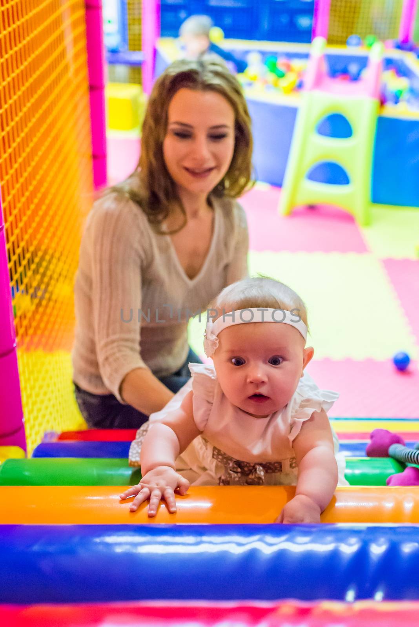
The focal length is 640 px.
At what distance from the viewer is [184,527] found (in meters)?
0.73

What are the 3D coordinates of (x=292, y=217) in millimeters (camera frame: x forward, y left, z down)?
(3865, -497, -580)

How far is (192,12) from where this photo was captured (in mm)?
5859

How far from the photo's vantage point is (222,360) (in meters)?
0.91

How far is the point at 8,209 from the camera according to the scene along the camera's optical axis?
5.16 feet

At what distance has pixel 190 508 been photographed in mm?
808

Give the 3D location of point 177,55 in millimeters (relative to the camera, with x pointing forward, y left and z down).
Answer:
(5012, 250, -2019)

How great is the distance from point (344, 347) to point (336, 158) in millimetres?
1603

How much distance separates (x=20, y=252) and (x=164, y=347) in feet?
1.48

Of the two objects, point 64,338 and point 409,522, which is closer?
point 409,522

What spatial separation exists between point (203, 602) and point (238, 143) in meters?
1.10

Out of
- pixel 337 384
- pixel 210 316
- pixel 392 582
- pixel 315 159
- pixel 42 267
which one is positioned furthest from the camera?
pixel 315 159

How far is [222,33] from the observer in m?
5.68

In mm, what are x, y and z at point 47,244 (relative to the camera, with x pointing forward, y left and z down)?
(1748, 442, -187)

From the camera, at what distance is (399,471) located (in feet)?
3.79

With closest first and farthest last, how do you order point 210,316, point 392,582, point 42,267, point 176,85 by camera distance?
point 392,582, point 210,316, point 176,85, point 42,267

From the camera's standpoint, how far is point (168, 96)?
1.39m

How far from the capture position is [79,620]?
2.21ft

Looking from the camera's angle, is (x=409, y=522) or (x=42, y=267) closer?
(x=409, y=522)

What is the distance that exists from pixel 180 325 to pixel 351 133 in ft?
10.1

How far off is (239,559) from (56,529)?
0.21m

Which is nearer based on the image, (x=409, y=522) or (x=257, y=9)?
(x=409, y=522)

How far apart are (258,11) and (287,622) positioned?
6078 mm
